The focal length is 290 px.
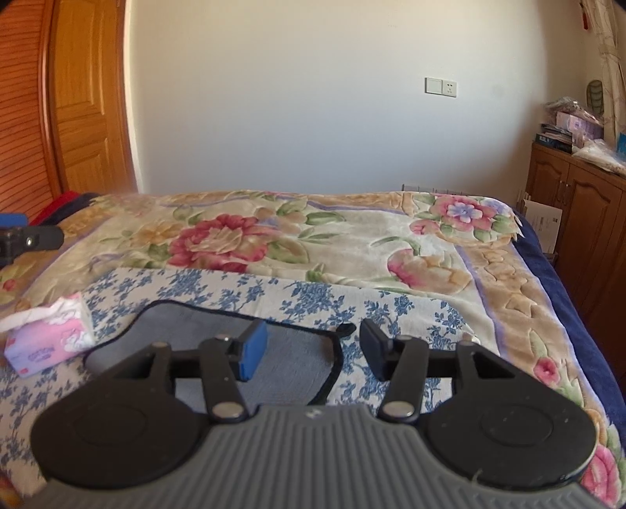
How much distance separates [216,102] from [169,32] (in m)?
0.624

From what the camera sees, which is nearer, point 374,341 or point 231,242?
point 374,341

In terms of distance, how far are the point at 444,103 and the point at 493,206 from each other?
825 millimetres

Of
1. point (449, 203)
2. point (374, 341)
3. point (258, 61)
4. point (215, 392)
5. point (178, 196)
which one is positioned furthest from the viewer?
point (258, 61)

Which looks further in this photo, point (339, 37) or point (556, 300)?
point (339, 37)

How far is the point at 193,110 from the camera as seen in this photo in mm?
1449

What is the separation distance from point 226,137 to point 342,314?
1.453m

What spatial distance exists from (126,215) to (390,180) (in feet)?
4.124

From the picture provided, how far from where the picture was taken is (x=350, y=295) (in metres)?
0.424

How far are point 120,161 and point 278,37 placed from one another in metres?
1.252

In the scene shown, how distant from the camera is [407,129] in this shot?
4.374 feet

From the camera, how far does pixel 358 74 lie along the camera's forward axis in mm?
1237

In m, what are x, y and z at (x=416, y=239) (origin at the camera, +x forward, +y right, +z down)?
(0.623, 0.226, -0.038)

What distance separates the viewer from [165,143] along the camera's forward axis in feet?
5.176

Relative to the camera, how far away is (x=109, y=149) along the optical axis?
139.9 centimetres

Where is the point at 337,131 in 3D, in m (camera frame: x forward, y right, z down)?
(1.405, 0.115, -0.649)

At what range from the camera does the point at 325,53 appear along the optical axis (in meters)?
1.206

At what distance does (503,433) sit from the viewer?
4.1 cm

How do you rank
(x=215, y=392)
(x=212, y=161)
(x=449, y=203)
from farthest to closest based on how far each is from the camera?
(x=212, y=161)
(x=449, y=203)
(x=215, y=392)

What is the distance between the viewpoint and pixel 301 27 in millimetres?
1143

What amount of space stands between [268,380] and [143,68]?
2000 mm

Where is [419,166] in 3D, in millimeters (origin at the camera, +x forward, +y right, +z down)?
(1415, 551, -473)

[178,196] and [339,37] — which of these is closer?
[178,196]
